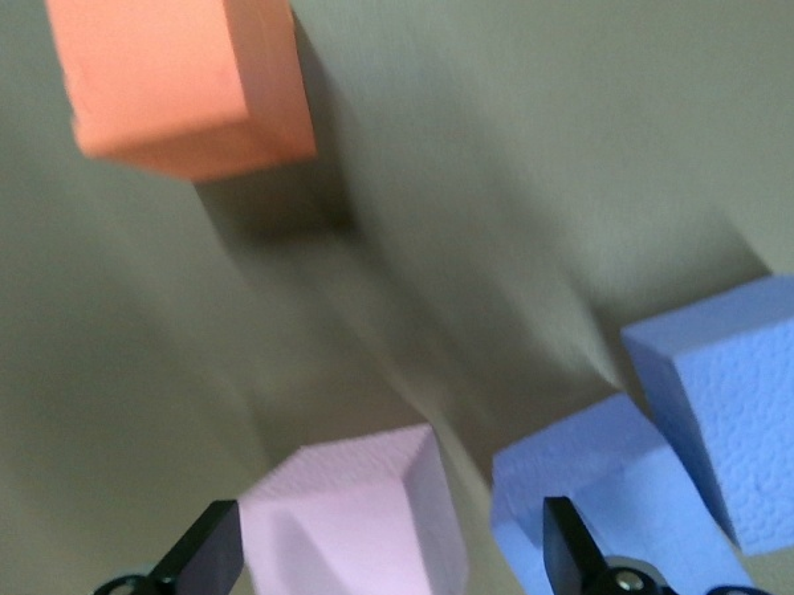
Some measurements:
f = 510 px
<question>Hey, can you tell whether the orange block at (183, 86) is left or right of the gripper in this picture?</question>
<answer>left</answer>
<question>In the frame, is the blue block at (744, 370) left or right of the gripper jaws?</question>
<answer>right</answer>
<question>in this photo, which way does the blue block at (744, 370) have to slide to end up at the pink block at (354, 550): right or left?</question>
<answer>left</answer>
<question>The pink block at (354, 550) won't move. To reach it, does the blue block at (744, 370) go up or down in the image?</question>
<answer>down</answer>
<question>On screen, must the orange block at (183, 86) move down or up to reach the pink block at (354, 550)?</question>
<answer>down</answer>
